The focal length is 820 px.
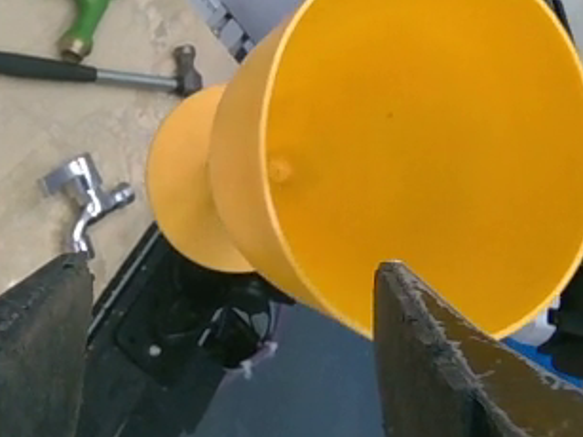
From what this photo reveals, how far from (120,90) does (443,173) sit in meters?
0.548

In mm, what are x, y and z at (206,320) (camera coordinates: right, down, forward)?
(-76, 88, 734)

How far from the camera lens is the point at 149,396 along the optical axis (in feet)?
2.262

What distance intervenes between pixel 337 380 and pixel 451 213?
0.654 m

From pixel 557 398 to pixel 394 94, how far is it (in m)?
0.154

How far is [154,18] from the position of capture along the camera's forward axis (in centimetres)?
77.0

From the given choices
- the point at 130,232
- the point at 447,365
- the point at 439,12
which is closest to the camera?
the point at 447,365

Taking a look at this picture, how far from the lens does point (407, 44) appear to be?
21.1 cm

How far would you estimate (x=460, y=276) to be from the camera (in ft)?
0.676

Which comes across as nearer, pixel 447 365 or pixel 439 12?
pixel 447 365

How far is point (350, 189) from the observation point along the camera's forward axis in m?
0.248

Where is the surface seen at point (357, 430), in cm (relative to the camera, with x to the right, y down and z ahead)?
(6.7, 21.4, 86.2)

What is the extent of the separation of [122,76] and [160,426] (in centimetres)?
30.0

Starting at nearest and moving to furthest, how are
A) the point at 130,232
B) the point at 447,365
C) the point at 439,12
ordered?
the point at 447,365 → the point at 439,12 → the point at 130,232

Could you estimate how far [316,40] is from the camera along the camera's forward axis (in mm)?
209

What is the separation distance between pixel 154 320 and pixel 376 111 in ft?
1.633

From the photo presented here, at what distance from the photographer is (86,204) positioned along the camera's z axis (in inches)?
25.97

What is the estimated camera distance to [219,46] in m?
0.826

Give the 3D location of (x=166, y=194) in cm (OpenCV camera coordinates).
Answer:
(-4.9, -1.0, 31.5)

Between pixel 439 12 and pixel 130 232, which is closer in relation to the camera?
pixel 439 12

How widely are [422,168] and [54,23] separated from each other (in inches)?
21.25

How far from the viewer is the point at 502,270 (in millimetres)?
197
